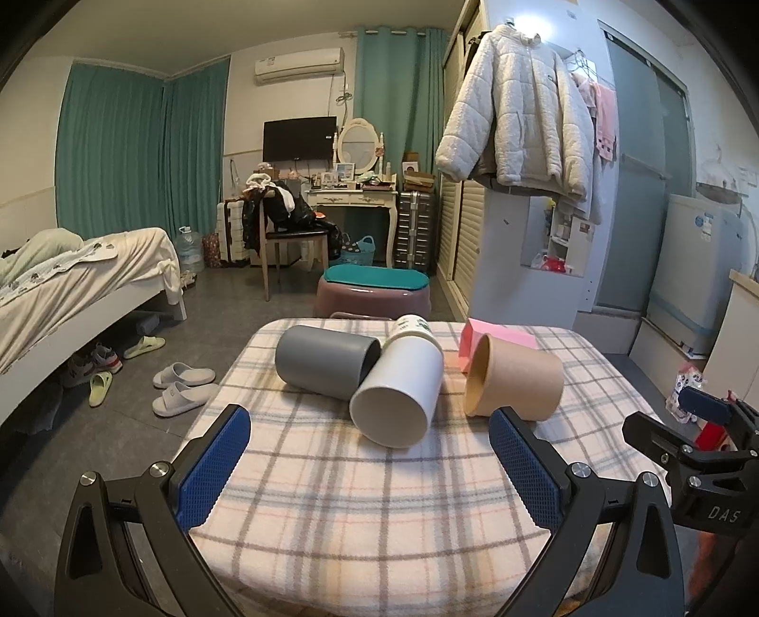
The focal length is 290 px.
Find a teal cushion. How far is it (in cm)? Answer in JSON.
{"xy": [376, 277], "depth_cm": 85.2}
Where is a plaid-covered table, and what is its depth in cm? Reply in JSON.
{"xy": [360, 512], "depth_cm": 19.1}
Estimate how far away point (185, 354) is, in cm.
124.6
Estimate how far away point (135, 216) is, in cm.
232.3
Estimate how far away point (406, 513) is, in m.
0.190
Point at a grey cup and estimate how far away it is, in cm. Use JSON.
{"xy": [328, 361], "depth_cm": 28.4}
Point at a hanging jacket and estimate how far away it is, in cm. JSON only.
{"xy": [519, 118], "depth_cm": 74.7}
